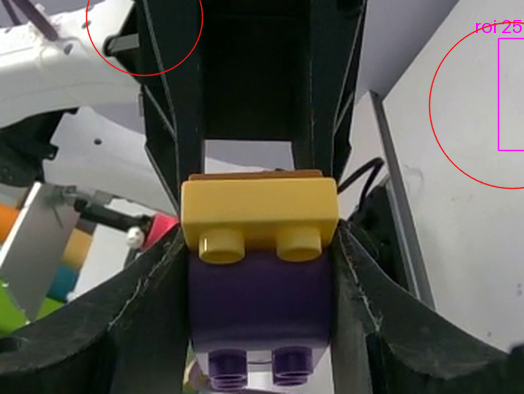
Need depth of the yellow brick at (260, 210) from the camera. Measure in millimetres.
118 millimetres

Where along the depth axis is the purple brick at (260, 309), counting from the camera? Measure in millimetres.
122 millimetres

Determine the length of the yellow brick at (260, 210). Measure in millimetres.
31 millimetres

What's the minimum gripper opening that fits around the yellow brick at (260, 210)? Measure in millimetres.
16 millimetres

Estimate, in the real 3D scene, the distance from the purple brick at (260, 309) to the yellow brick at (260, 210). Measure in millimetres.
22 millimetres

